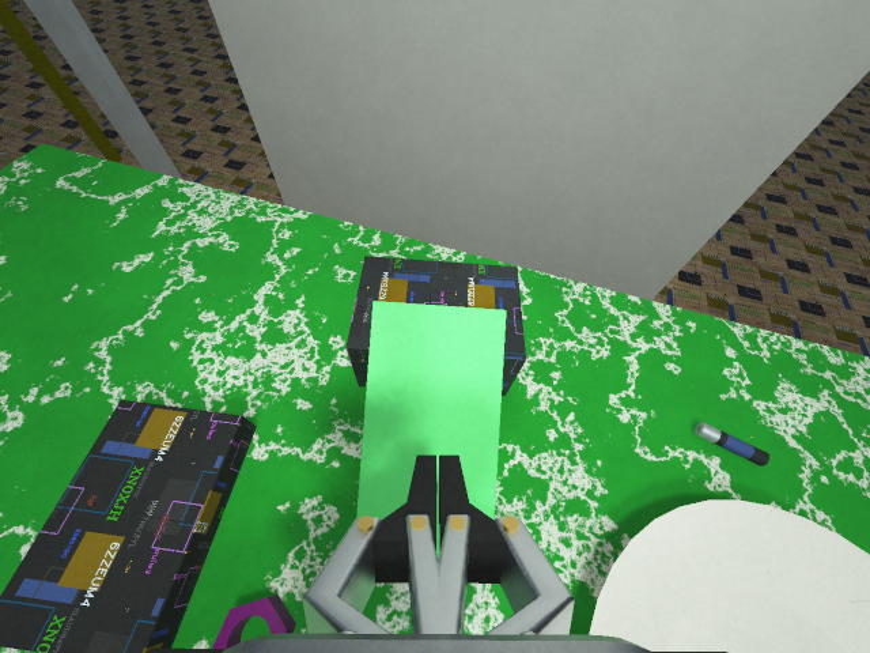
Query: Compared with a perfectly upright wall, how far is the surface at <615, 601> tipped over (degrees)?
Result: 63°
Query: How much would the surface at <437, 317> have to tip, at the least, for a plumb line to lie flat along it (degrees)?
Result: 61°
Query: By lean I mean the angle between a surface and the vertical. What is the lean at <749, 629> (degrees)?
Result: 90°
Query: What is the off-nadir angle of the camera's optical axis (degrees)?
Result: 32°
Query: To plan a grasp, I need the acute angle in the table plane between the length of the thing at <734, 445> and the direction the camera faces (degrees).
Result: 65°
